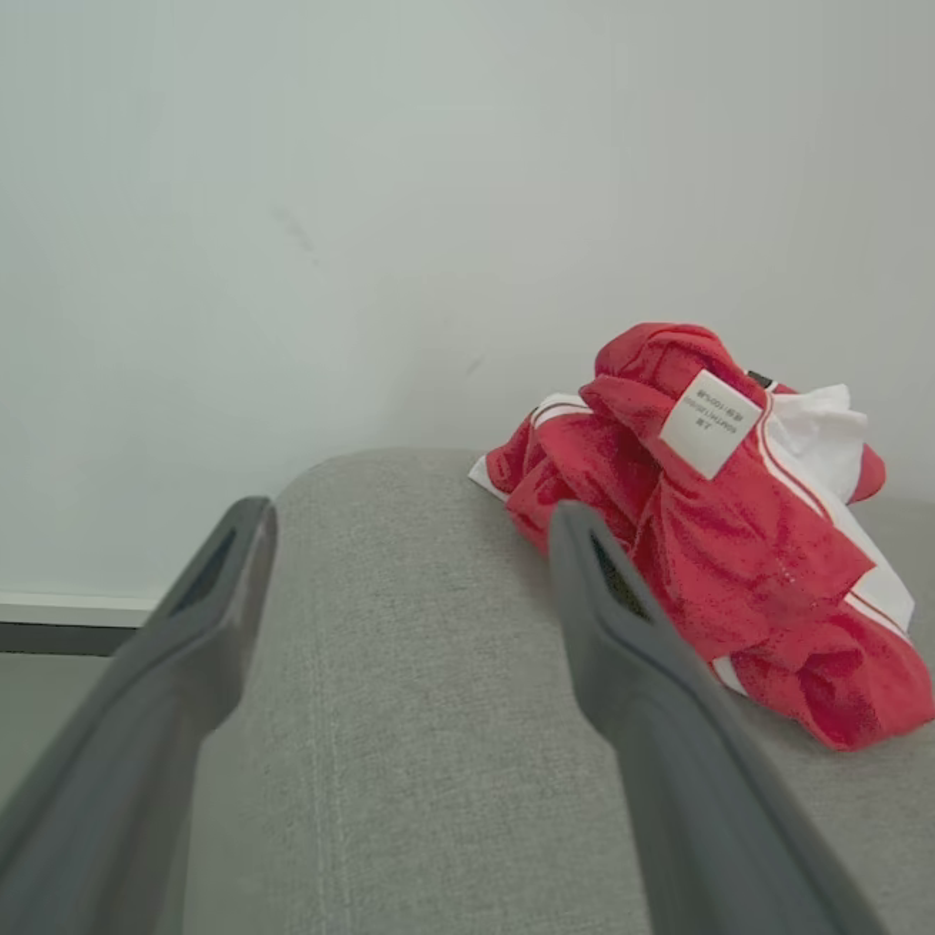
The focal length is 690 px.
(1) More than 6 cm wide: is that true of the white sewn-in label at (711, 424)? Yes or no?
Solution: No.
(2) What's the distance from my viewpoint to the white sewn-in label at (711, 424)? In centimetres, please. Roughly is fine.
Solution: 25 cm.
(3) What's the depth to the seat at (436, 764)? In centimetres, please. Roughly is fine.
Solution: 25 cm.
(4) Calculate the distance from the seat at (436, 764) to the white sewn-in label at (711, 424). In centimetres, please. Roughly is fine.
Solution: 16 cm.
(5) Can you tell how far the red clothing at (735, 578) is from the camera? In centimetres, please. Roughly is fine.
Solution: 25 cm.
